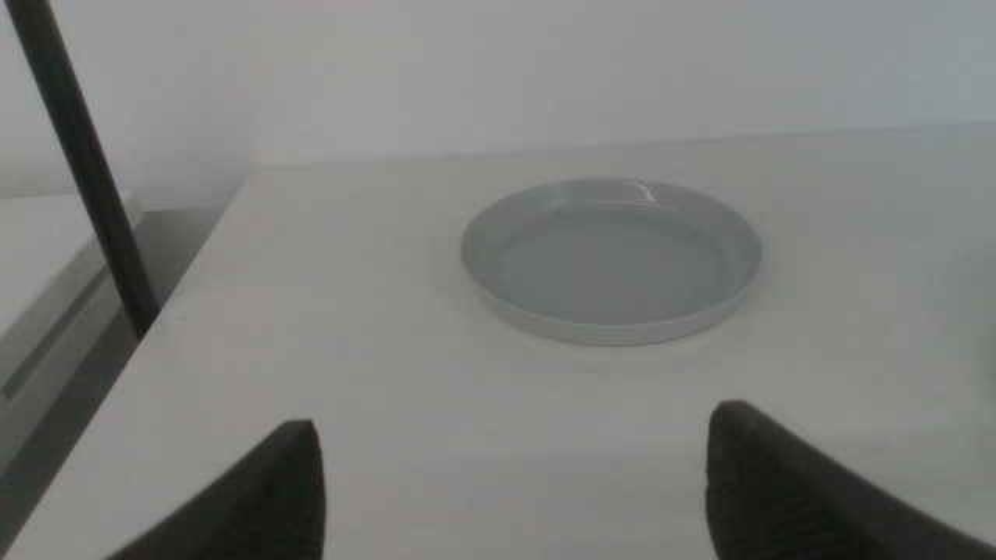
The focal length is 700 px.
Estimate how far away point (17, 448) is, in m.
0.438
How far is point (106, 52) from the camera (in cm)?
57.6
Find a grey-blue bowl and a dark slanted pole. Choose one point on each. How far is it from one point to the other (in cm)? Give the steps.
Grey-blue bowl: at (612, 257), depth ≈ 46.6 cm
Dark slanted pole: at (78, 156), depth ≈ 38.8 cm
Offset in the image plane ≈ 30.9 cm
Depth offset = 46.6 − 38.8 = 7.8 cm
Total distance = √(offset in the image plane² + depth offset²) = √(30.9² + 7.8²) = 31.9 cm
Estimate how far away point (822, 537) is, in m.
0.082
